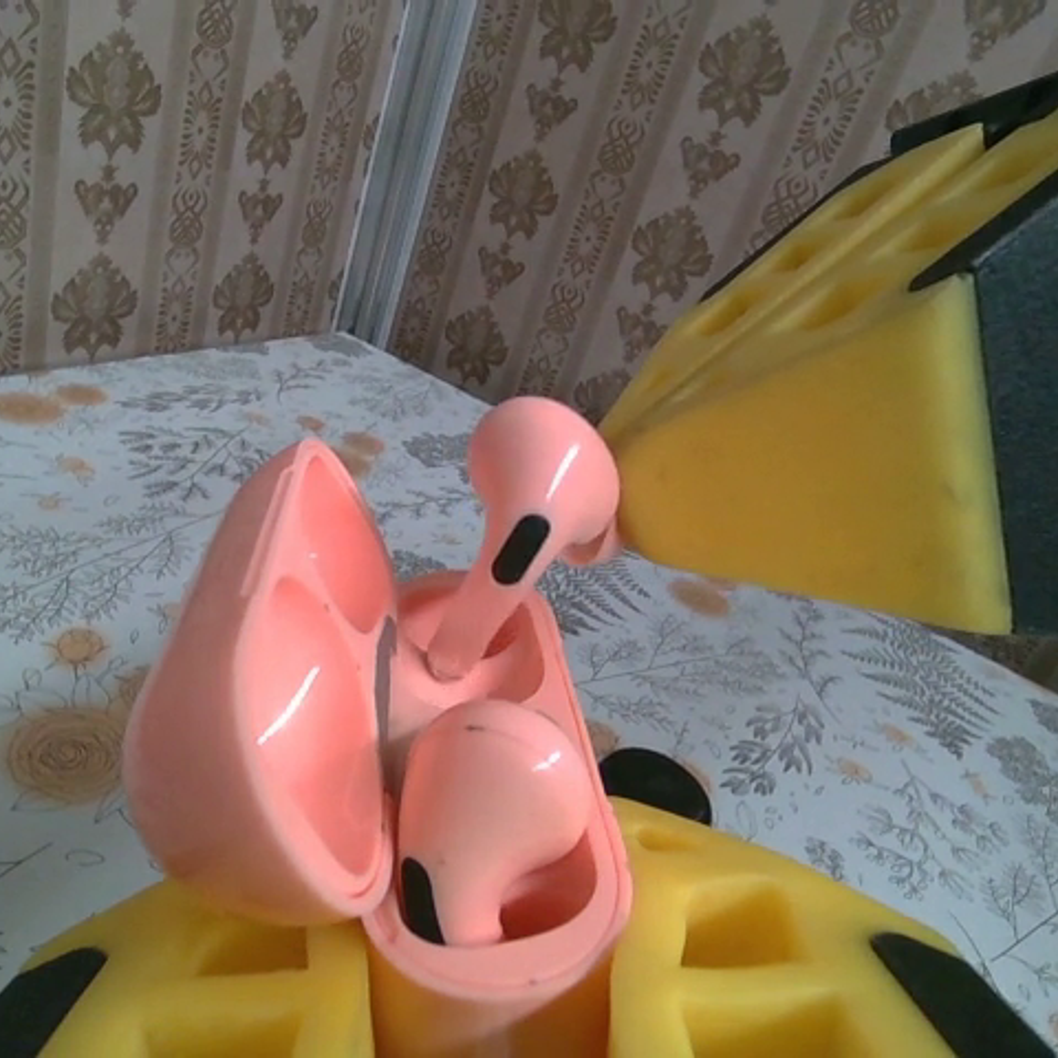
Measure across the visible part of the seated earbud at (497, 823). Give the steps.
Actual span ≈ 1.4 cm
Endpoints: (400, 823), (587, 823)
Span in pixels = 587 − 400 = 187 px
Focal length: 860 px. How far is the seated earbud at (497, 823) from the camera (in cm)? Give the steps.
Distance = focal length × actual span / span in pixels = 860 × 1.4 / 187 = 6.4 cm
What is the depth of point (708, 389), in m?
0.091
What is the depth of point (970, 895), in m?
0.362
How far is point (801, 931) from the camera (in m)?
0.062
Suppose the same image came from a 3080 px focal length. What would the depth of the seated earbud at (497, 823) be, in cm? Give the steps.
Distance = focal length × actual span / span in pixels = 3080 × 1.4 / 187 = 23.1 cm
